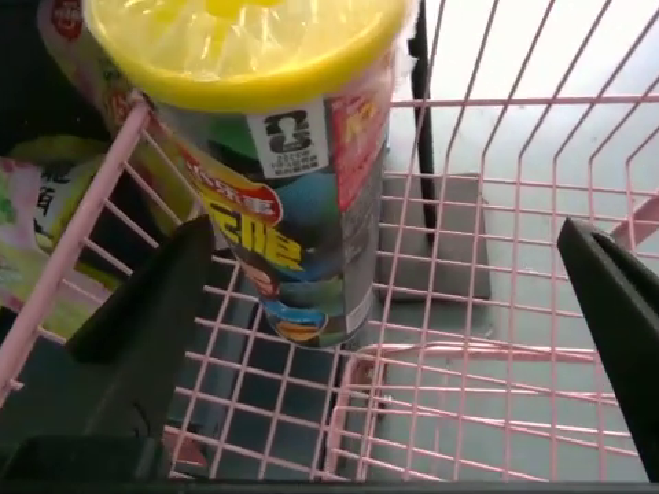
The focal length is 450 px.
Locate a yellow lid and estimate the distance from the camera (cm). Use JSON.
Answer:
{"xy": [249, 66], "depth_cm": 8.6}

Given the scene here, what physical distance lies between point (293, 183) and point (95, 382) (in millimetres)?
65

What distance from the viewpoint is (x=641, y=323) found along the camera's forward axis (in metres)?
0.082

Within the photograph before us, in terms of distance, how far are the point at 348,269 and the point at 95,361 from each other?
0.369 ft

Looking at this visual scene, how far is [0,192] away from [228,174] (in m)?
0.210

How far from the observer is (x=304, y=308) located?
20.2 centimetres

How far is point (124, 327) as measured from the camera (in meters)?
0.084

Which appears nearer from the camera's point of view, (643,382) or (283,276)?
(643,382)

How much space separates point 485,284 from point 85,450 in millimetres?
865

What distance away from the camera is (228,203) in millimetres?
135

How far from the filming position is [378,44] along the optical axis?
9.2 centimetres

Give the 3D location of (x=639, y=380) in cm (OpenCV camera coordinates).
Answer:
(5.8, 2.5, 8.3)

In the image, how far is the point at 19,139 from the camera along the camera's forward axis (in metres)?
0.561

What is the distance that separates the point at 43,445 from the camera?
63 mm

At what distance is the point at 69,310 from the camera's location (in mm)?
334

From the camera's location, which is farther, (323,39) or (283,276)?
(283,276)

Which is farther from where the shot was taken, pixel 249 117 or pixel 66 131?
pixel 66 131

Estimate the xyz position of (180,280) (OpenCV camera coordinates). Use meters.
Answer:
(-0.032, 0.007, 0.100)
